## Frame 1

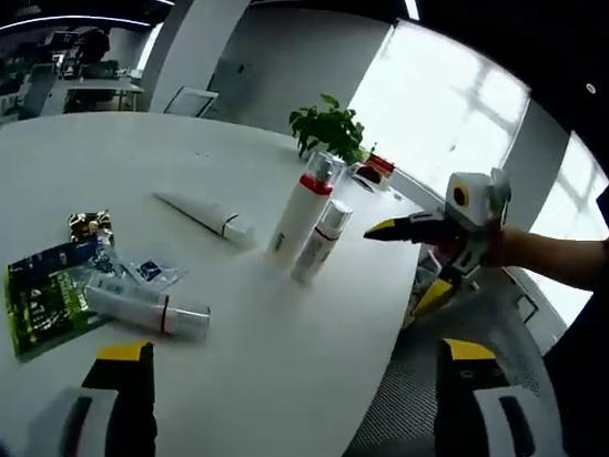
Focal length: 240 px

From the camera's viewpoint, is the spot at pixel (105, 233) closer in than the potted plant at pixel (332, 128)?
Yes

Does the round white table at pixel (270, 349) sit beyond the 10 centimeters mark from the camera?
Yes

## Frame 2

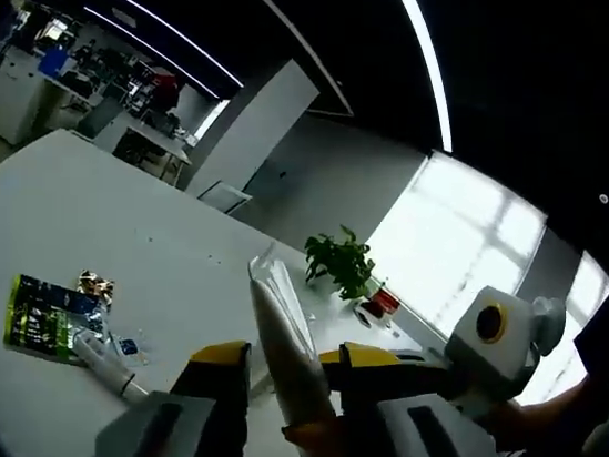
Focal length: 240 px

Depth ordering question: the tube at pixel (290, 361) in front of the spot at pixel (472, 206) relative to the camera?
Yes

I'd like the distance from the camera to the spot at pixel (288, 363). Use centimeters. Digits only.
8.0

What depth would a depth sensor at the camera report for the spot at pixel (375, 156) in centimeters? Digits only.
304.2

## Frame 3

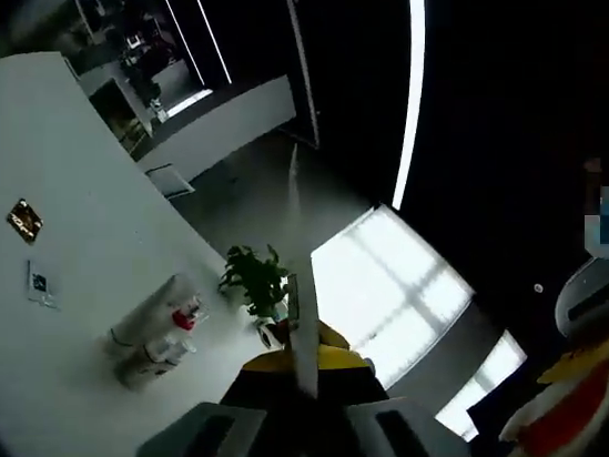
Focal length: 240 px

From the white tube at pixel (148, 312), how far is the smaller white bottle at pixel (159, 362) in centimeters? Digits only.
6.7

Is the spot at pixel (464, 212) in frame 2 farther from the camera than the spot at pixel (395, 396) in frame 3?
Yes

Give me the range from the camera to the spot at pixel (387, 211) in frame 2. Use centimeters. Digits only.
271.5

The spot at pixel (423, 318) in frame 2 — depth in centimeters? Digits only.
211.8

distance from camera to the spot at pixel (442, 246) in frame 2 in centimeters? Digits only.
226.5

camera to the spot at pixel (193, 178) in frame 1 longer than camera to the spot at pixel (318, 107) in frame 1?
No

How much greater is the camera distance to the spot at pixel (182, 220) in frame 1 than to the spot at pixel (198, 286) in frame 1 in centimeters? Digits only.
8.3

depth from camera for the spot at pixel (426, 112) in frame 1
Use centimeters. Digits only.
205.2

